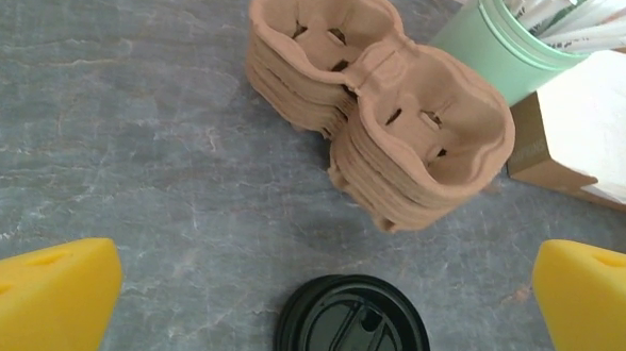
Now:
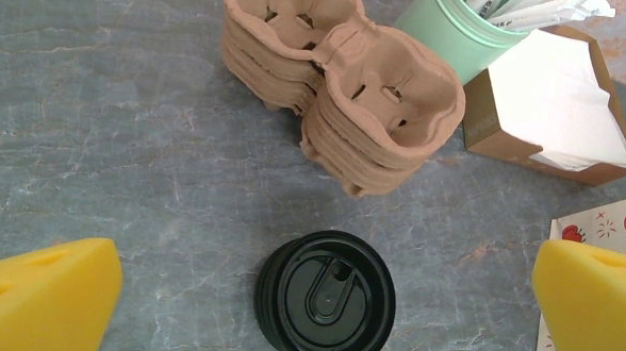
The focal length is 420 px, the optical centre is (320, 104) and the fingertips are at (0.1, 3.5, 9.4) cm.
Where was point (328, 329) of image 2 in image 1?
out of view
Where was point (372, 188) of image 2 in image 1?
[405, 224]
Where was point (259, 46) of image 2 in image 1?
[286, 66]
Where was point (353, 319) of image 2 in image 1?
out of view
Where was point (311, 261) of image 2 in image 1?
[336, 305]
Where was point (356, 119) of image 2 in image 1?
[391, 153]
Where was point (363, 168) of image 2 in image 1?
[397, 204]
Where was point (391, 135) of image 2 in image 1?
[429, 168]
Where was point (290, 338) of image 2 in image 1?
out of view
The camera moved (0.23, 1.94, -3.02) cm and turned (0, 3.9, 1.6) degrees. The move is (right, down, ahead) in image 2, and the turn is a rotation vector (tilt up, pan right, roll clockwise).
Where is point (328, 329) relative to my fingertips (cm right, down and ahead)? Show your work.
Match in image 1: out of view, so can't triangulate
Depth by eye ≈ 29.4 cm
Right of the camera ≈ 0.6 cm
Down from the camera ≈ 15.9 cm
From the fingertips = (right, down, depth) - fingertips = (0.6, 15.9, 29.4) - (0.1, 3.5, 9.4) = (0.5, 12.4, 20.0) cm
Between the fingers? no
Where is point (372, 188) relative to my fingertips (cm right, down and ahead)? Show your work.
Match in image 1: (405, 224)
Lens distortion: small
Without the rotation = (405, 224) rotated by (0, -3.9, -1.6) degrees = (379, 221)
Shift in y = 221 - 188 = 33 px
Pixels from centre = 221 - 104 = 117 px
Depth = (focal length × move down - pixels from centre × move ahead) / shift = (420 × 1.94 - 117 × (-3.02)) / 33 = (814.8 - (-353.34)) / 33 = 1168.14 / 33 = 35.4 cm
Right of the camera = (x - centre x) × depth / focal length = (372 - 320) × 35.4 / 420 = 4.4 cm
Down from the camera = (y - centre y) × depth / focal length = (188 - 104) × 35.4 / 420 = 7.1 cm
From the fingertips = (right, down, depth) - fingertips = (4.4, 7.1, 35.4) - (0.1, 3.5, 9.4) = (4.3, 3.6, 26.0) cm
Between the fingers? no
